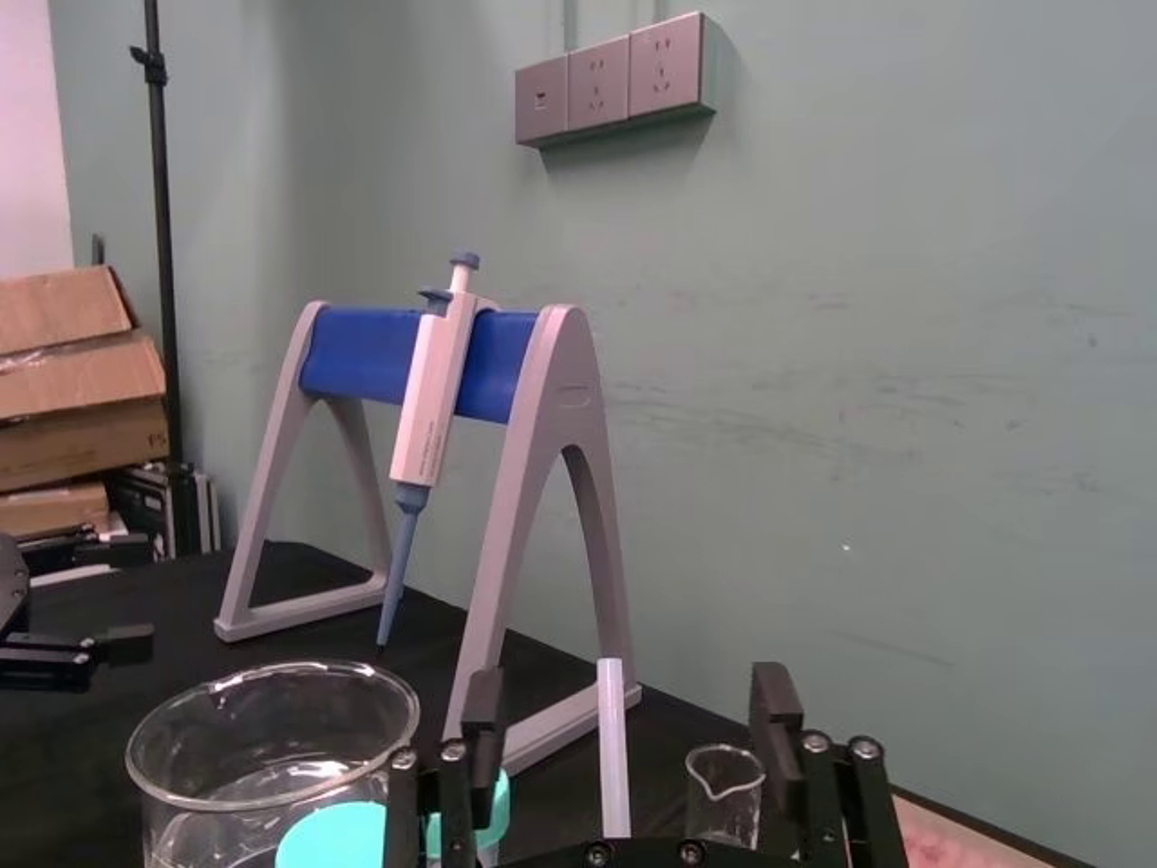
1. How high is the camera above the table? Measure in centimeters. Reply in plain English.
The camera is at 26.3 cm.
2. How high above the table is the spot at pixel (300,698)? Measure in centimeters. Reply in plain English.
Its height is 11.1 cm.
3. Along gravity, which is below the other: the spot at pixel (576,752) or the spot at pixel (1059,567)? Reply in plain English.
It's the spot at pixel (576,752).
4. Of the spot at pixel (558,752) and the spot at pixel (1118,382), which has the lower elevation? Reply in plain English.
It's the spot at pixel (558,752).
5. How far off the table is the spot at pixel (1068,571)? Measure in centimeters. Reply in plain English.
It's 8.0 cm up.
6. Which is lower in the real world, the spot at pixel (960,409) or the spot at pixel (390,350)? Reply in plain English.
It's the spot at pixel (960,409).
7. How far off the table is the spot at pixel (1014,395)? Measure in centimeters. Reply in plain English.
It's 21.7 cm up.
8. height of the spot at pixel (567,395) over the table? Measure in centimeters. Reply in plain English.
It's 22.1 cm up.
